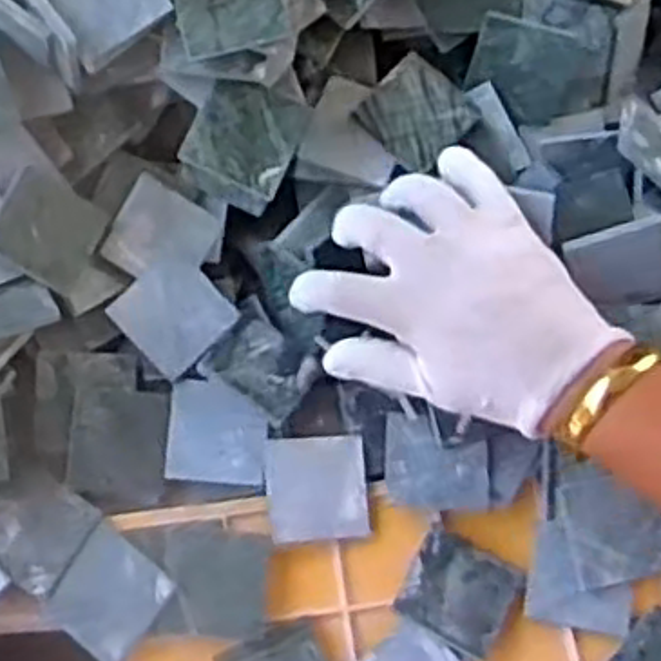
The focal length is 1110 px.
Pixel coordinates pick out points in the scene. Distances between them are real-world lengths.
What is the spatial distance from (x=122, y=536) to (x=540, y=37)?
325mm

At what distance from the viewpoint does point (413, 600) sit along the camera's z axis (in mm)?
525

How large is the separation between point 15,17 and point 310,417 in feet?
0.796

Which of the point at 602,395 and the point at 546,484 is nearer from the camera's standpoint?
the point at 602,395

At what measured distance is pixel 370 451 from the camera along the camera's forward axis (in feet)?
1.809

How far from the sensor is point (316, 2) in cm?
53.9

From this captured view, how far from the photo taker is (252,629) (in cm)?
51.3

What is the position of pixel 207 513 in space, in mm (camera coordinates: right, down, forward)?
(-61, 90, 543)

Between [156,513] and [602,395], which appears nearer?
[602,395]

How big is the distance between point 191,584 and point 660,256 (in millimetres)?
275

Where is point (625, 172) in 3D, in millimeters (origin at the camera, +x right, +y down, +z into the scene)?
(154, -83, 584)

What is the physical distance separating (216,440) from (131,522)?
57 mm

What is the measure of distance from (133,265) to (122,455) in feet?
0.310

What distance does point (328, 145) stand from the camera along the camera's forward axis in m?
0.582

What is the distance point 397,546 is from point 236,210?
0.634 feet

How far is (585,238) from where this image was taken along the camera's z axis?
555 mm

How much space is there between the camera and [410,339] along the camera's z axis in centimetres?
51.0

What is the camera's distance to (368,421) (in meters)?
0.557

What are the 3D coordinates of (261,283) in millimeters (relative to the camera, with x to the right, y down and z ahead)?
(-37, -25, 585)

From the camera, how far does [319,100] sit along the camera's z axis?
0.582 meters
